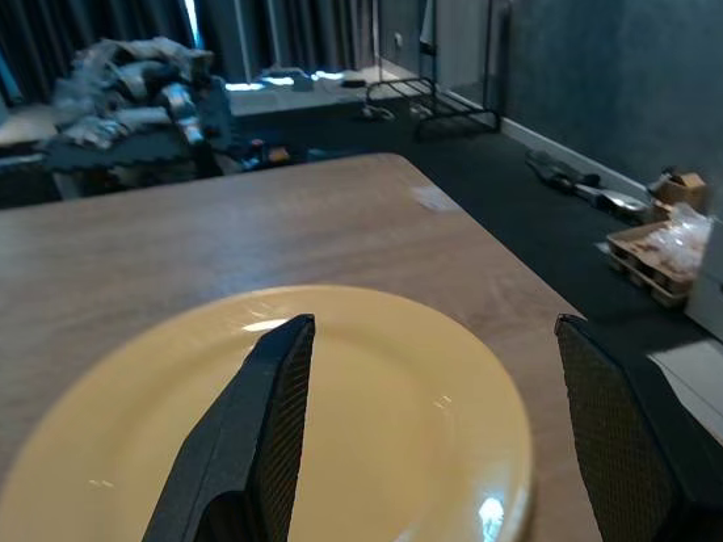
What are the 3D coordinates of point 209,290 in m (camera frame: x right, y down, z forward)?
(-0.093, 0.012, 0.331)

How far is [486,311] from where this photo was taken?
29.1cm

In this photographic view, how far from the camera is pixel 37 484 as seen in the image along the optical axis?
19.7 centimetres

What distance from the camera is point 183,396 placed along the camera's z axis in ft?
0.779

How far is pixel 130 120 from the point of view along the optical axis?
5.178ft

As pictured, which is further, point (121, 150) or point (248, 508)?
point (121, 150)

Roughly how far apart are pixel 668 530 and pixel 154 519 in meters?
0.065

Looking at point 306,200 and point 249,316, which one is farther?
point 306,200

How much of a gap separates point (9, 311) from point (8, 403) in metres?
0.098

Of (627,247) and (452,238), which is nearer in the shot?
(452,238)

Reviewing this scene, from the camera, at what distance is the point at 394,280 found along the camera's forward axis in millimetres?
327

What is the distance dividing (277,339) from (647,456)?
2.34 inches

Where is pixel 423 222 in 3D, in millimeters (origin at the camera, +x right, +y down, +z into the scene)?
(46, -36, 397)

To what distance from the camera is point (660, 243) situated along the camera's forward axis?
4.991ft

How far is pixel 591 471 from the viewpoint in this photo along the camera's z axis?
88mm

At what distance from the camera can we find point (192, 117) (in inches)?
59.88

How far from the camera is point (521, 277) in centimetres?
32.3

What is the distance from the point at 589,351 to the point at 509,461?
4.32 inches

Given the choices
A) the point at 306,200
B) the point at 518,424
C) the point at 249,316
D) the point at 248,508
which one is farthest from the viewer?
the point at 306,200

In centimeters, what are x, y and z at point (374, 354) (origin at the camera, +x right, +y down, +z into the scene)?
(0.6, 3.9, 25.0)

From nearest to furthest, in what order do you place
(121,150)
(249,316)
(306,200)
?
(249,316), (306,200), (121,150)

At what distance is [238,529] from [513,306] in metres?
0.248

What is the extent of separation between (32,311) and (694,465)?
35.4 cm
